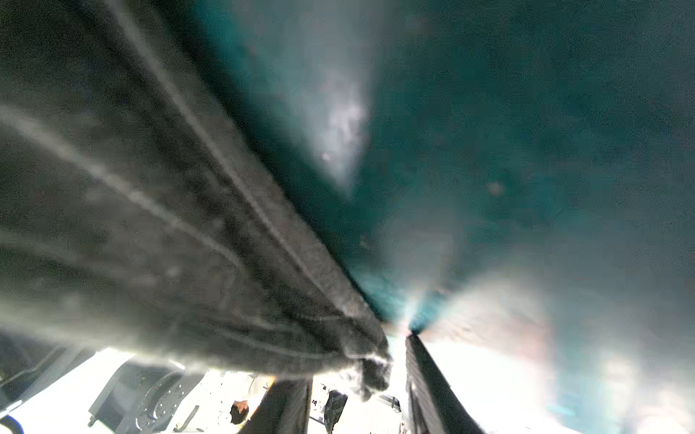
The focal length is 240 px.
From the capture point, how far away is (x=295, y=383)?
0.228ft

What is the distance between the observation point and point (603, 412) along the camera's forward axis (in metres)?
0.09

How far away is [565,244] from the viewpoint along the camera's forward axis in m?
0.03

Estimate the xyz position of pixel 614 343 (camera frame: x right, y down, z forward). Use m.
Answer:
(0.052, 0.024, 0.048)

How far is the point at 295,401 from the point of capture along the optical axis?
0.07 m

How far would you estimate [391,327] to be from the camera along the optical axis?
10.4cm

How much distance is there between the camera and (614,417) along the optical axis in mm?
85

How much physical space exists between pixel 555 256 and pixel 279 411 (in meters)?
0.07

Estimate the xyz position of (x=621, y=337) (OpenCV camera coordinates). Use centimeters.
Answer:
(5.1, 2.3, 4.6)

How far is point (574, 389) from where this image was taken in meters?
0.08

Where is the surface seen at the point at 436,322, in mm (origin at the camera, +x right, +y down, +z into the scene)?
(28, 34, 80)

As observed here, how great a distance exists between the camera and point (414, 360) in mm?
78

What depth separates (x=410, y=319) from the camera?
0.285ft
